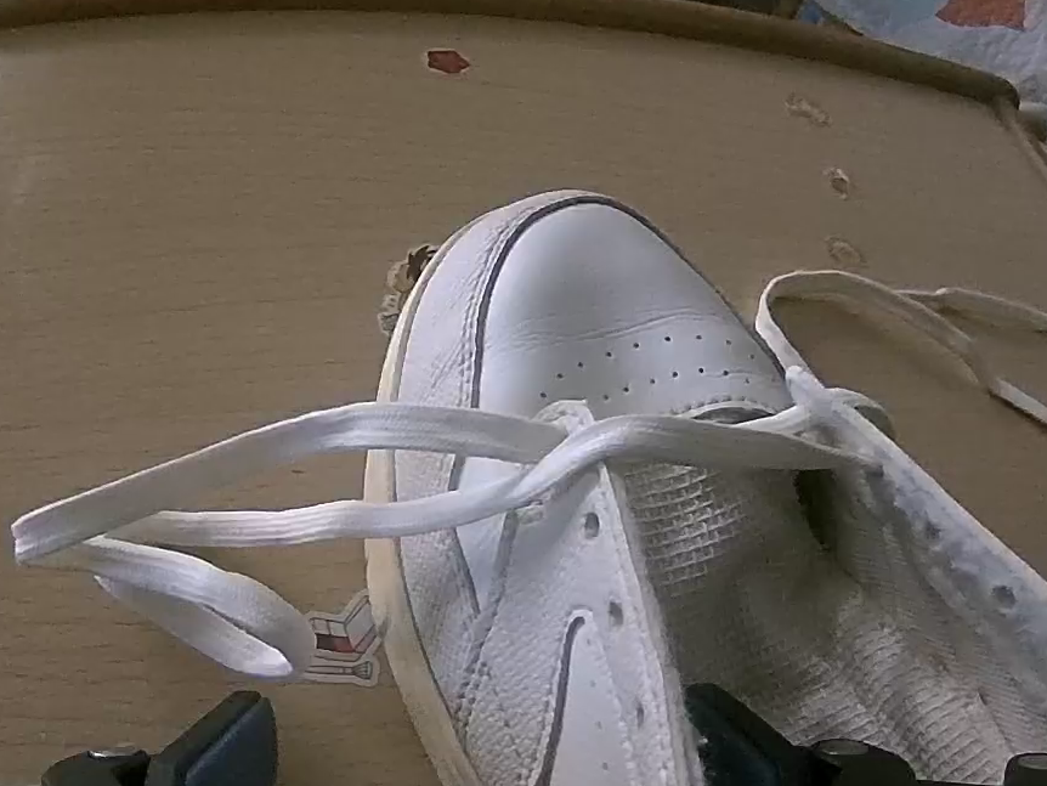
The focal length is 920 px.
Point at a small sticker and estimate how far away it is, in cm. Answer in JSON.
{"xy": [344, 637], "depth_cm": 17.5}
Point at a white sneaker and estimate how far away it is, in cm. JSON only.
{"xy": [613, 504], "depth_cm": 12.1}
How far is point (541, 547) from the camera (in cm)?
12.9
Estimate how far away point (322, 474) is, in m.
0.191
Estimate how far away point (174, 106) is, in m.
0.233
